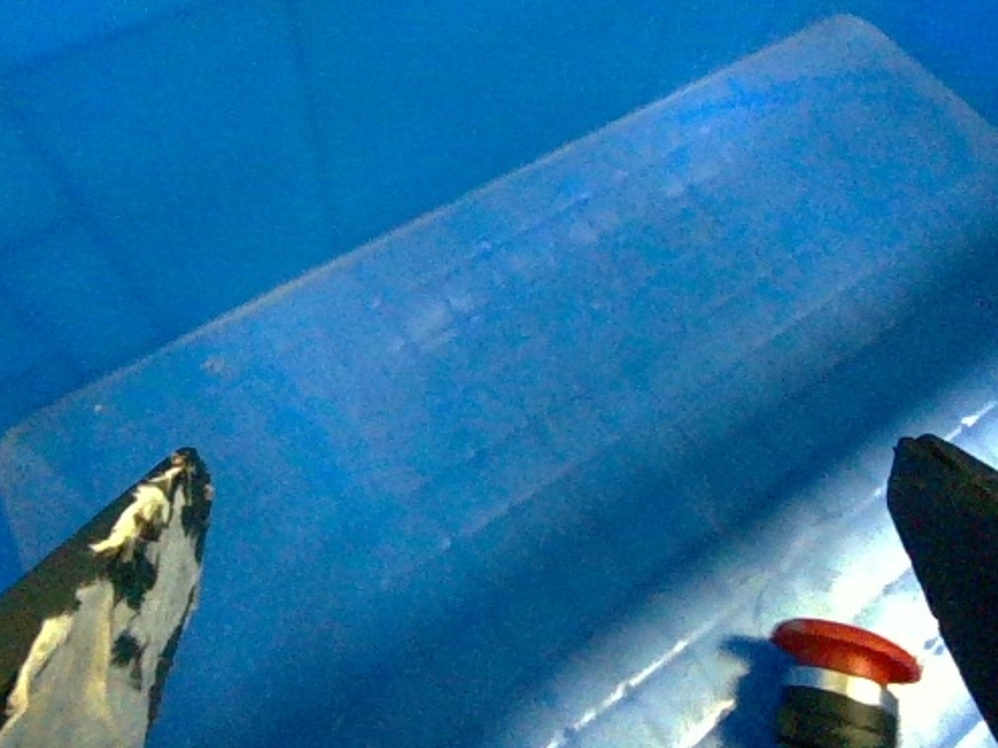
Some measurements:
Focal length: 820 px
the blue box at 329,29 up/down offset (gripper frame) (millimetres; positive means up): 22
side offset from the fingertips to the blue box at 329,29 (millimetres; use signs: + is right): -48
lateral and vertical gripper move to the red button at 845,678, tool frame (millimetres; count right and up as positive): 92, -137
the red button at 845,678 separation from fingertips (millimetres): 177
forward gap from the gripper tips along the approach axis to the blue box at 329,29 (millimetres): 143
